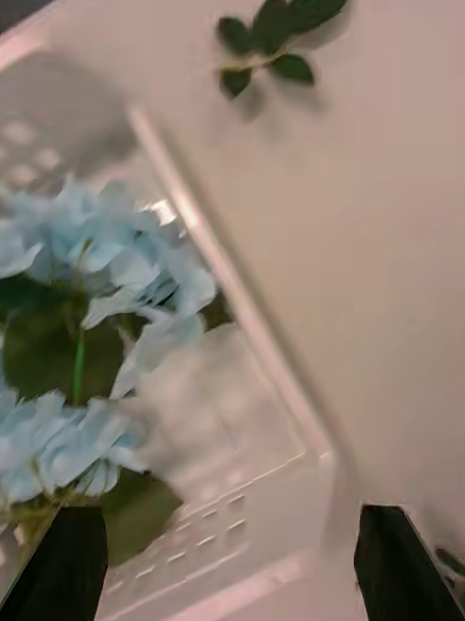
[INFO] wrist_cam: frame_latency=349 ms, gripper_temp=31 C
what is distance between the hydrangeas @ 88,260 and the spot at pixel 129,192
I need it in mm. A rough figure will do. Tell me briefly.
95 mm
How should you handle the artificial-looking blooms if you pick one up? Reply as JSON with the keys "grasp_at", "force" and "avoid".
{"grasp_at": "stem", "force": "gentle", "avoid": "crushing the petals"}
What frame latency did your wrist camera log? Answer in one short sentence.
The logged frame latency was 349 ms.
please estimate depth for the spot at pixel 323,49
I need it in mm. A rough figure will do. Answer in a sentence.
Its depth is about 354 mm.
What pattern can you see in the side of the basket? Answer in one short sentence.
The side has rows of small, roughly rectangular holes.
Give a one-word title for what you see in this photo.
Flowers
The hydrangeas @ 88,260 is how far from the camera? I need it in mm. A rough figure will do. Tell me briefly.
281 mm from the camera.
